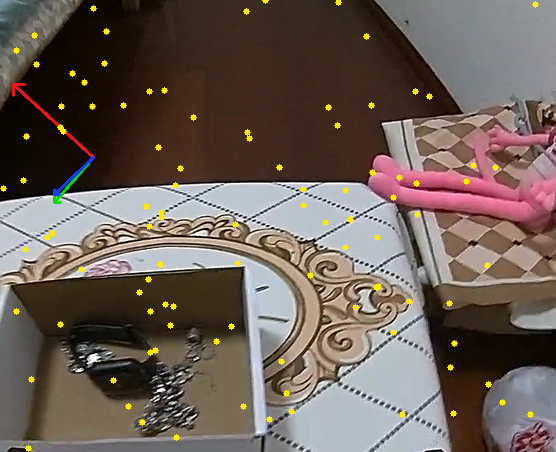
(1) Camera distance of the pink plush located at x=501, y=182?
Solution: About 0.852 meters
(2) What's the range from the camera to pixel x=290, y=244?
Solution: About 0.429 meters
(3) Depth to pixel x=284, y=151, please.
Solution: About 1.278 meters
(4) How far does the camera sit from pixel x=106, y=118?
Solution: About 1.400 meters
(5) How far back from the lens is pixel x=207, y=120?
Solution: About 1.377 meters
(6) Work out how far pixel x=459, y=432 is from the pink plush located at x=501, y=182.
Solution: About 0.466 meters
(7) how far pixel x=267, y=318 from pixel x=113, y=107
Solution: About 1.268 meters
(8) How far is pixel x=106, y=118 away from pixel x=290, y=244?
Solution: About 1.164 meters
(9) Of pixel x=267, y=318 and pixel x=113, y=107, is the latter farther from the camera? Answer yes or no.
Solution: Yes
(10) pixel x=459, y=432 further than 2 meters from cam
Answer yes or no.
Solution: No
